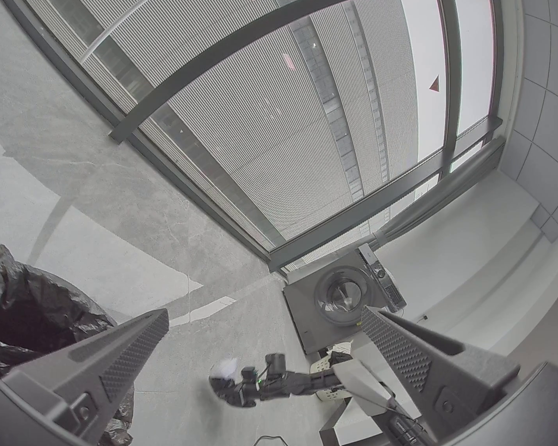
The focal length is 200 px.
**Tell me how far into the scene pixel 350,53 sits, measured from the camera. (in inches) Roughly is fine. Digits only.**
32

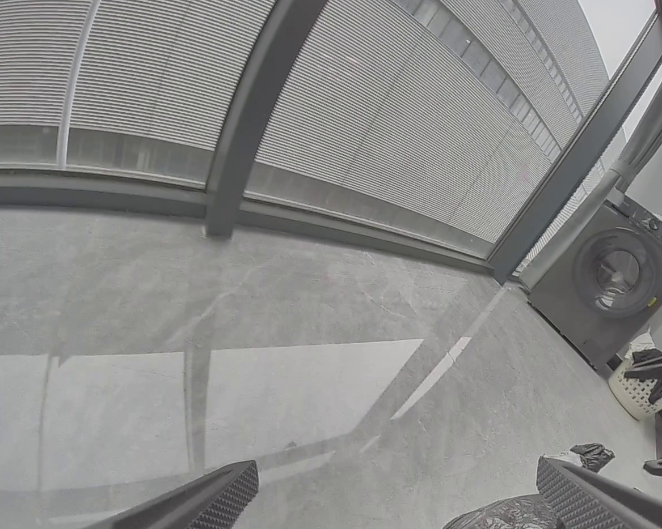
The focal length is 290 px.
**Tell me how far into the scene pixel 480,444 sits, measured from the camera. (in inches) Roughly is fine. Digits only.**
18

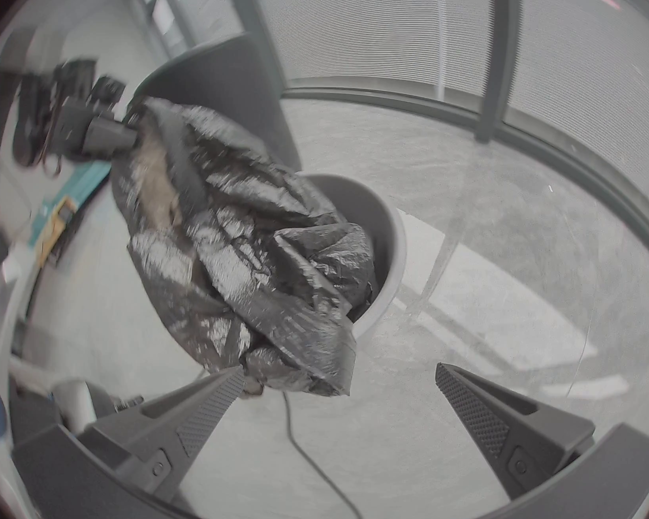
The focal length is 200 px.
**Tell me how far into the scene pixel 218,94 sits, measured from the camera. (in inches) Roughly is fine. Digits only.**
12

